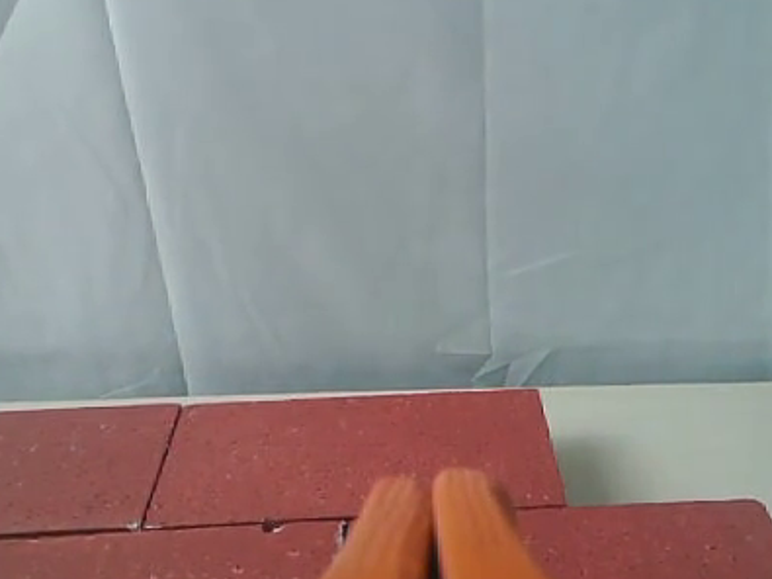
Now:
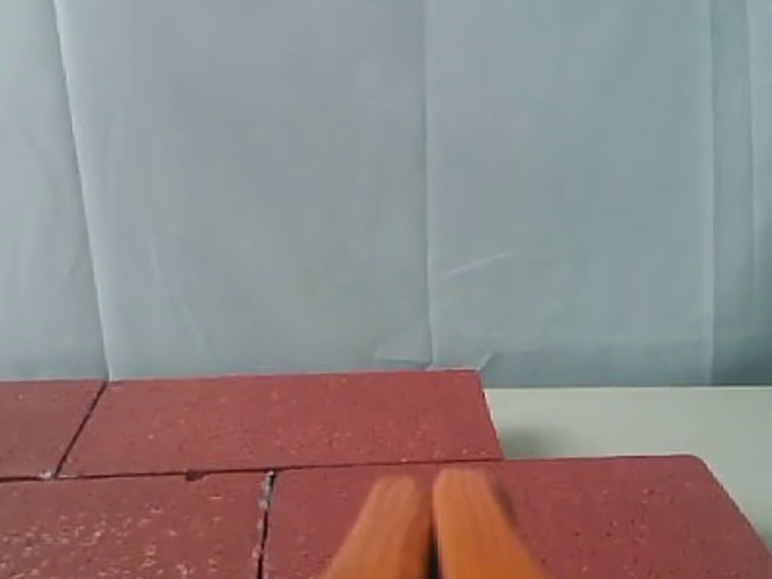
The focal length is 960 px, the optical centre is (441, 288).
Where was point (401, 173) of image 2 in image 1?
[462, 179]
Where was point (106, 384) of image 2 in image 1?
[182, 409]
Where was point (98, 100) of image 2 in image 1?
[158, 116]
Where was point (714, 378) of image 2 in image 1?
out of view
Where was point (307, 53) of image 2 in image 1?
[365, 65]
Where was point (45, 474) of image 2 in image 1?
[132, 524]
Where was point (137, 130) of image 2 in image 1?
[198, 143]
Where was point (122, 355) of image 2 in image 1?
[196, 356]
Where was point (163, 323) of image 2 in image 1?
[231, 324]
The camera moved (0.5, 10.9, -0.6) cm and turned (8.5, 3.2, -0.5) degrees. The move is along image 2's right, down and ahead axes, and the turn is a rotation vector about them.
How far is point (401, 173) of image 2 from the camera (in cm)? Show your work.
In image 1: (462, 179)
Lens distortion: small
Corrected for the turn = (462, 179) rotated by (-8.5, -3.2, 0.5) degrees = (409, 322)
Shift in y = 322 - 173 = 149 px
Pixels from centre = 322 - 288 = 34 px
Depth = (focal length * move down - pixels from centre * move ahead) / shift = (960 * 10.9 - 34 * (-0.6)) / 149 = (10464 - (-20.4)) / 149 = 10484.4 / 149 = 70.4 cm
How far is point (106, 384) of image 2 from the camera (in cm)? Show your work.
In image 1: (182, 409)
Lens distortion: small
Corrected for the turn = (182, 409) rotated by (-8.5, -3.2, 0.5) degrees = (113, 558)
Shift in y = 558 - 384 = 174 px
Pixels from centre = 558 - 288 = 270 px
Depth = (focal length * move down - pixels from centre * move ahead) / shift = (960 * 10.9 - 270 * (-0.6)) / 174 = (10464 - (-162)) / 174 = 10626 / 174 = 61.1 cm
